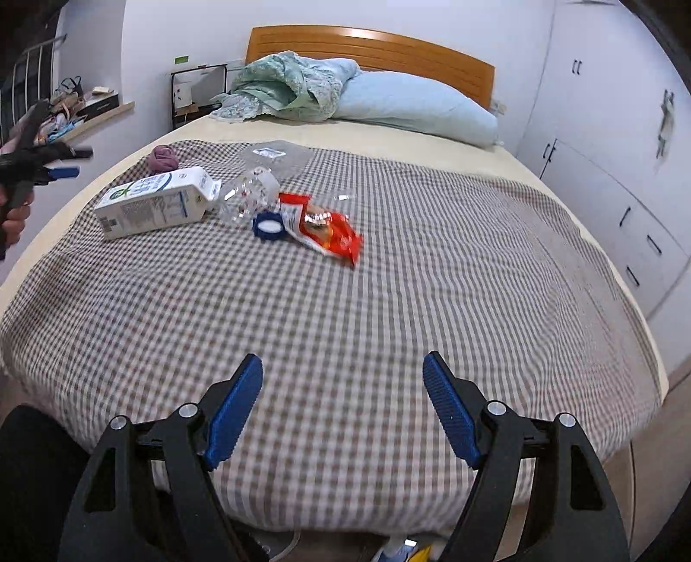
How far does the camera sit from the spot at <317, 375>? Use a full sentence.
From the lens, the spot at <317, 375> is about 0.235 m away.
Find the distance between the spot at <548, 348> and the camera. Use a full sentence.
By my estimate, the spot at <548, 348> is 0.289 m from the camera.
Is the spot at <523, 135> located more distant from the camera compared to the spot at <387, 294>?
Yes.
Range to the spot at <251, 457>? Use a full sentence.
From where the picture was taken, the spot at <251, 457> is about 0.174 m away.
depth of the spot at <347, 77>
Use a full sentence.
Along the camera's viewing axis, the spot at <347, 77> is 0.933 m out.
